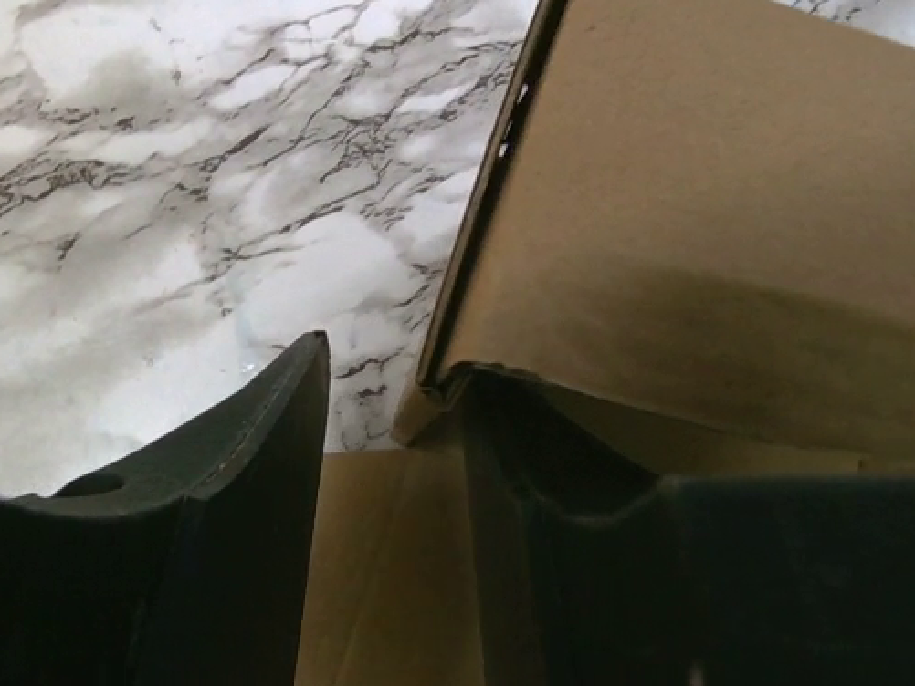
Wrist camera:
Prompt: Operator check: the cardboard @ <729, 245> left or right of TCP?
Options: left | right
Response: right

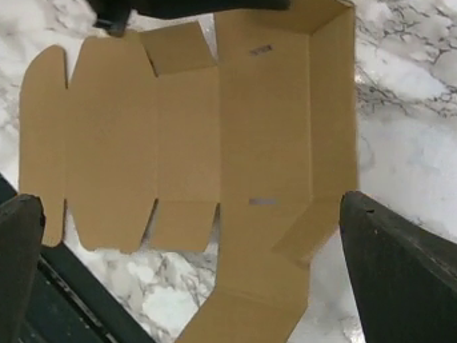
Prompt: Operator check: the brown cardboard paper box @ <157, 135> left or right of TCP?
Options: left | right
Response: left

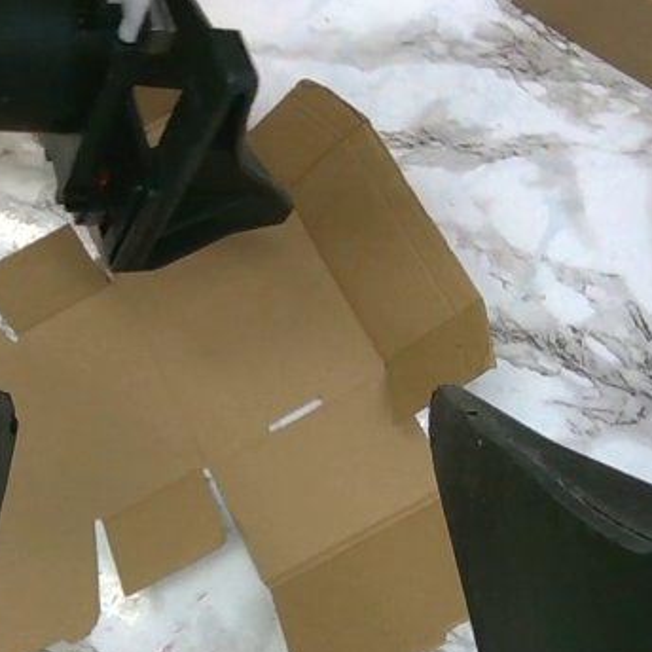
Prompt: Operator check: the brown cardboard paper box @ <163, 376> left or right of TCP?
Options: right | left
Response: left

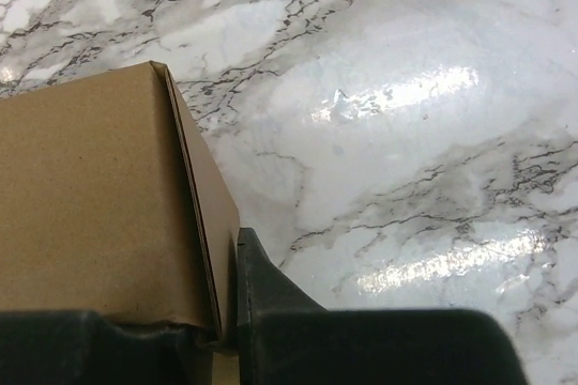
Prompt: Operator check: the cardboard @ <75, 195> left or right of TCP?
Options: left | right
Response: left

